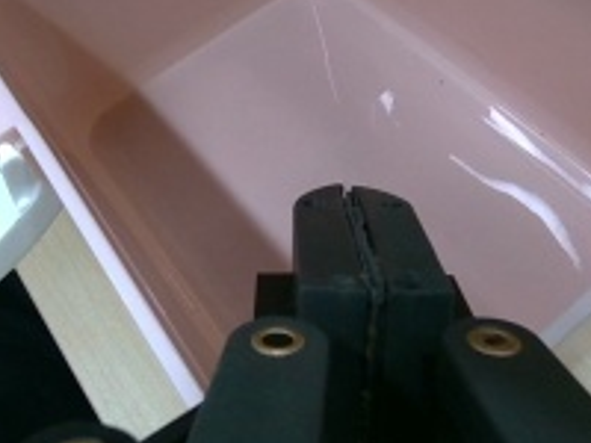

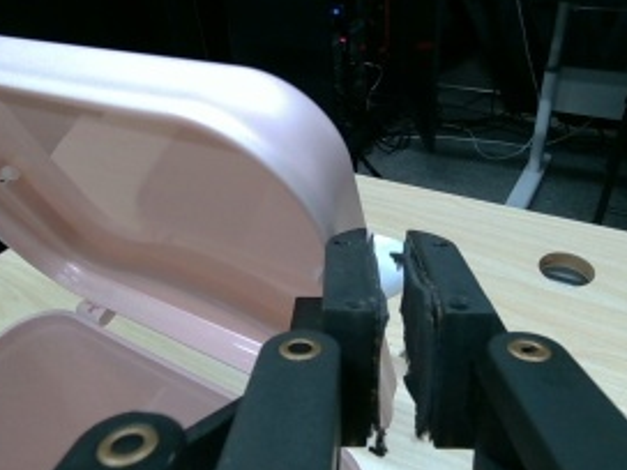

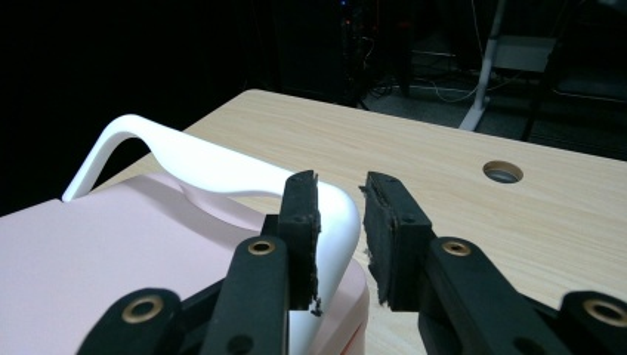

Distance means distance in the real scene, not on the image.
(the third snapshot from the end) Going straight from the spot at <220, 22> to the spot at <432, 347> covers 24.8 centimeters.
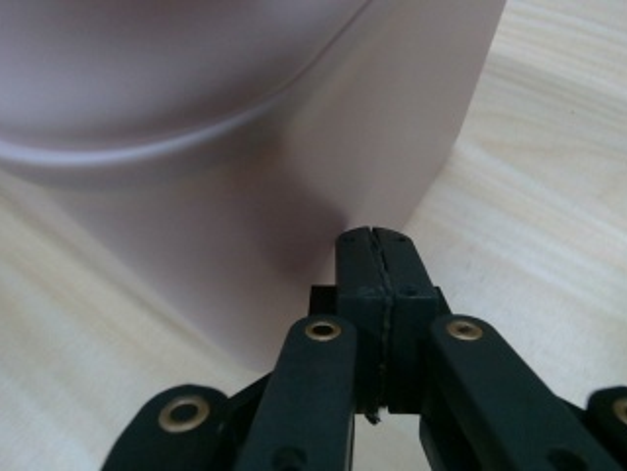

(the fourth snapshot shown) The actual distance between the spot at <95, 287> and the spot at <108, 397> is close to 4.6 centimeters.
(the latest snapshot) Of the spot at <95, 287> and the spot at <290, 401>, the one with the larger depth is the spot at <95, 287>.
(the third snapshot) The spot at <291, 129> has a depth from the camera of 58.8 centimeters.
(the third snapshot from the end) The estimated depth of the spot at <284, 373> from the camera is 6.4 centimeters.
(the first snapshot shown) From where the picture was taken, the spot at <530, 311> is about 21.6 centimeters away.
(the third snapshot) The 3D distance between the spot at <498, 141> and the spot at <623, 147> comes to 135.9 centimeters.
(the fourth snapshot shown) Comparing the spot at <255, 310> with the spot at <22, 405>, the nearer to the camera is the spot at <255, 310>.
